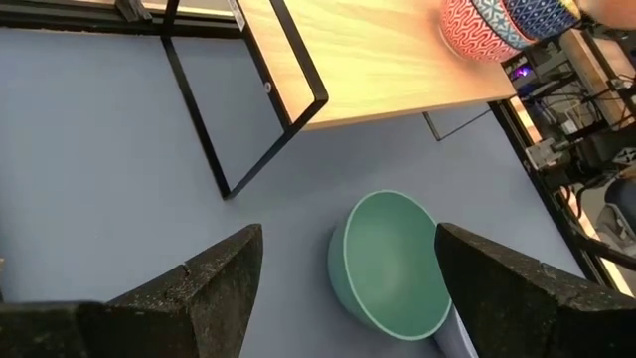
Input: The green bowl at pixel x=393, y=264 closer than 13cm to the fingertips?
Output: no
